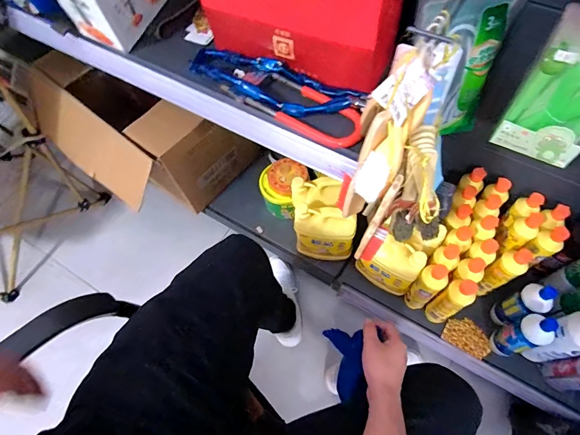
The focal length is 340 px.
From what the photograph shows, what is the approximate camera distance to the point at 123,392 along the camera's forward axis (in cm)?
42.8

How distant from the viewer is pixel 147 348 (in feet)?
1.49

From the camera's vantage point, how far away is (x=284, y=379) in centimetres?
94.2

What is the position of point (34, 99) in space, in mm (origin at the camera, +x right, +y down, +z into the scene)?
(-692, -322, 982)

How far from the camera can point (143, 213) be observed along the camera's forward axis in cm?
129.4

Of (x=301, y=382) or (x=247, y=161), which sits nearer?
(x=301, y=382)

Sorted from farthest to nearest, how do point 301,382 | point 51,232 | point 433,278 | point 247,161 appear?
point 51,232
point 247,161
point 301,382
point 433,278

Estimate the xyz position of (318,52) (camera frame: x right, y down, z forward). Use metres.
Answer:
(0.049, -0.274, 0.563)

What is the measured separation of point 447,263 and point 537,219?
22.0cm

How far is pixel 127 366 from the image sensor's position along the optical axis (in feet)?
1.45

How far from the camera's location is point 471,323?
819 mm

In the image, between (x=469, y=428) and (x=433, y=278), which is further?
(x=433, y=278)

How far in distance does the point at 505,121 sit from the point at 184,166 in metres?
0.70

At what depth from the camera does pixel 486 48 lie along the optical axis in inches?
19.79

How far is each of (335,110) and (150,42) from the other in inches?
16.74

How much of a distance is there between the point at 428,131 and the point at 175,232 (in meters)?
1.13

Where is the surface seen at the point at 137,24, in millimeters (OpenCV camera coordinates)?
(-292, -374, 684)

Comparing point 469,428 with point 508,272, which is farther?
point 508,272

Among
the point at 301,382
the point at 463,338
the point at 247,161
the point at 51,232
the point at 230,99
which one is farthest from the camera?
the point at 51,232

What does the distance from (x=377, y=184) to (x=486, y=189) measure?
49.8cm

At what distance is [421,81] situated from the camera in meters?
0.32

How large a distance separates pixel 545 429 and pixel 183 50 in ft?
3.55

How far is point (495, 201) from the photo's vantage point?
715 mm
